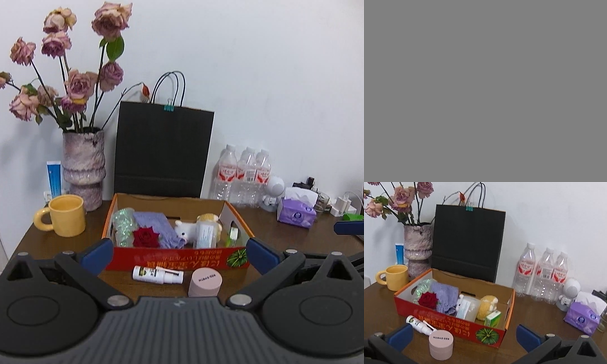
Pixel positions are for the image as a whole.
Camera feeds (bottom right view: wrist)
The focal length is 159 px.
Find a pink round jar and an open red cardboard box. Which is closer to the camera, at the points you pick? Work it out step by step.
Pink round jar: pixel (441, 347), depth ≈ 32.4 cm
Open red cardboard box: pixel (448, 322), depth ≈ 40.4 cm
Comparison: 32.4 < 40.4
Closer to the camera: pink round jar
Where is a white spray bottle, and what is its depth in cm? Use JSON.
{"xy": [420, 324], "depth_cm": 40.9}
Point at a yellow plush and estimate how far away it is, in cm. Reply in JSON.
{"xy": [488, 307], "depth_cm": 46.2}
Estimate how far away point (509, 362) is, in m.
0.356
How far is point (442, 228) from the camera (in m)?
0.554
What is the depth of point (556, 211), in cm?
49.5
